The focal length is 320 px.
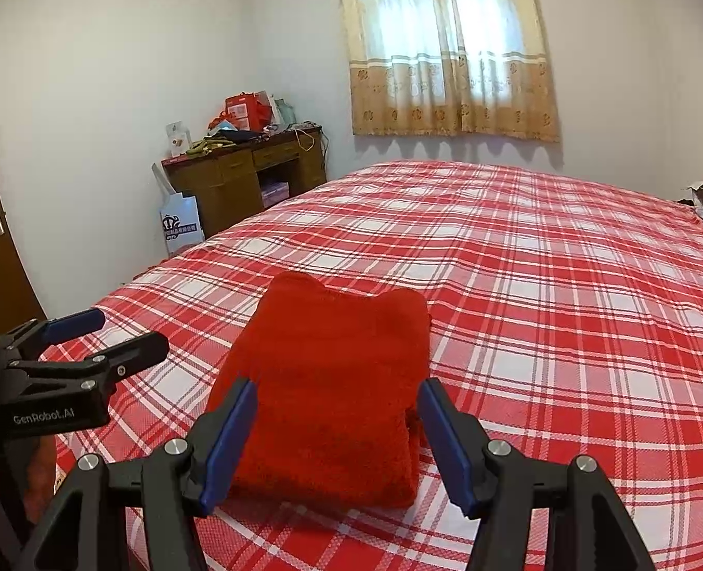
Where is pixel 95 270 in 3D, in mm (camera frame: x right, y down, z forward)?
(-1563, -113, 1503)

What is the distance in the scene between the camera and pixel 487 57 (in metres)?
1.565

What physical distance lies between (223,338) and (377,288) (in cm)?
21.4

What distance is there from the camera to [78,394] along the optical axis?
78mm

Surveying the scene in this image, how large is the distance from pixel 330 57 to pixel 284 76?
1.593 feet

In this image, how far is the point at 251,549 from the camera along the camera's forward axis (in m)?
0.156

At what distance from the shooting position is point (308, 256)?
1.820 feet

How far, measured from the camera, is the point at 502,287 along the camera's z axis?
41.3 centimetres

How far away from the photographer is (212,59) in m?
1.869

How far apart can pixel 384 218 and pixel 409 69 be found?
72.08 inches

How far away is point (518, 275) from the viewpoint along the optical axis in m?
0.440

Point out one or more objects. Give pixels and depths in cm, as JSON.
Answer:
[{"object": "red-and-white plaid bed", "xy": [566, 306], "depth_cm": 35.9}, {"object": "red garment", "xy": [333, 346], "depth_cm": 27.2}]

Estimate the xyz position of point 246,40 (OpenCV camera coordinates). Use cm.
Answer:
(-87.5, -216.9, 208.0)

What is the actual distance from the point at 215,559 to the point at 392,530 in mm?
127

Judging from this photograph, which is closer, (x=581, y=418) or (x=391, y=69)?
(x=581, y=418)

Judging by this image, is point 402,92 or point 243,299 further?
point 402,92

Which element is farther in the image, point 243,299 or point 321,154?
point 321,154

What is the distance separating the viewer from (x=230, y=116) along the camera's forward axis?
2.094 m
